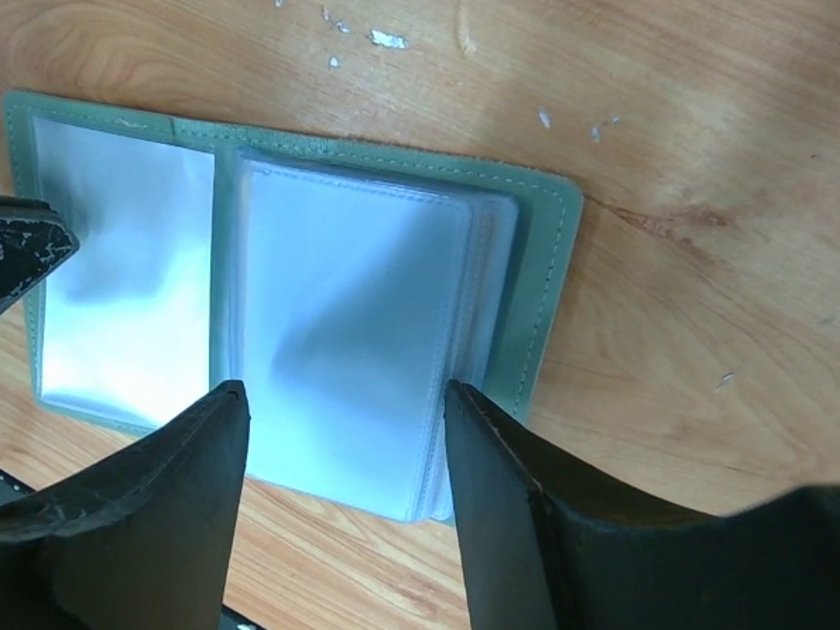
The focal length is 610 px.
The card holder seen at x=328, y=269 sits 147 millimetres from the camera.
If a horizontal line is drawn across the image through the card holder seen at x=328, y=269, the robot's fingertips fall below it.
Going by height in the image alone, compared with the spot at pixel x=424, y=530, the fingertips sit higher.
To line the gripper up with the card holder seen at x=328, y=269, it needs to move 4 millimetres left.
